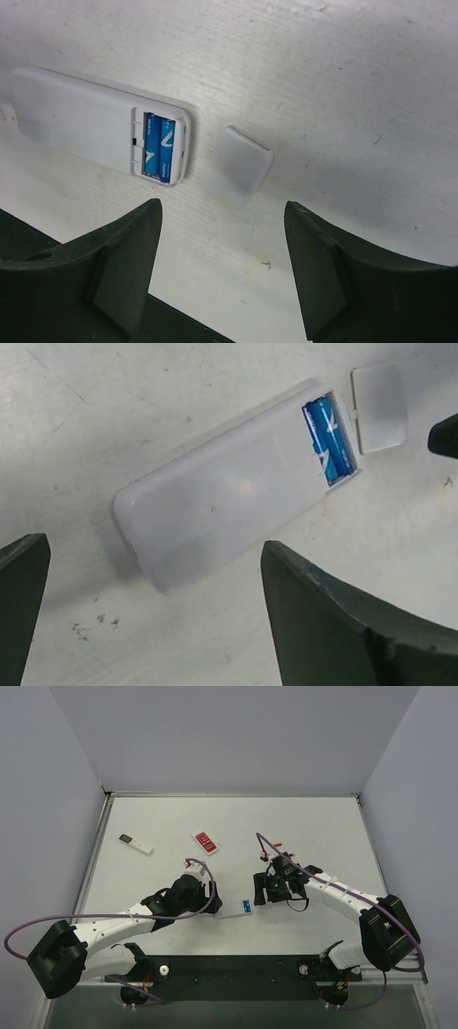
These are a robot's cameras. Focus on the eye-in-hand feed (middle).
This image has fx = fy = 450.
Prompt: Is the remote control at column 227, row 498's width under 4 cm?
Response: nope

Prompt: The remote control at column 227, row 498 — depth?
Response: 0.210 m

